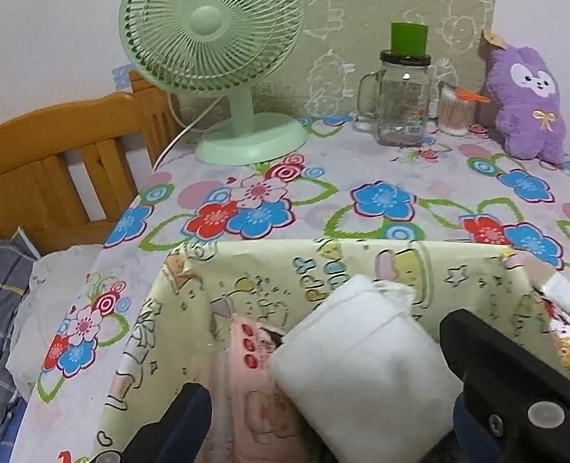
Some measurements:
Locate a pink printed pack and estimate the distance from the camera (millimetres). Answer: column 262, row 391, 165 mm
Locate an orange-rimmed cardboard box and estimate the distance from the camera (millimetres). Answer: I don't see the orange-rimmed cardboard box anywhere in the frame.
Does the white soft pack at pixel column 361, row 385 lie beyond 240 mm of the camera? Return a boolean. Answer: False
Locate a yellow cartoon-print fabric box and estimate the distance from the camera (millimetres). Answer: column 268, row 263, 193 mm
